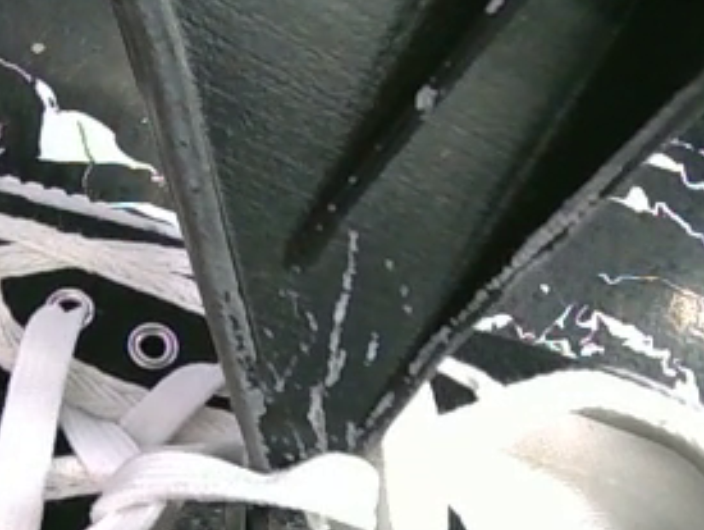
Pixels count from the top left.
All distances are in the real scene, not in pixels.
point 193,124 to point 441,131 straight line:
0.028 m
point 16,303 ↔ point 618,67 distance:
0.107 m
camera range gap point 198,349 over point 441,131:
0.060 m
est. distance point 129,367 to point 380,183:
0.073 m
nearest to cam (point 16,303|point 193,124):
Point 193,124
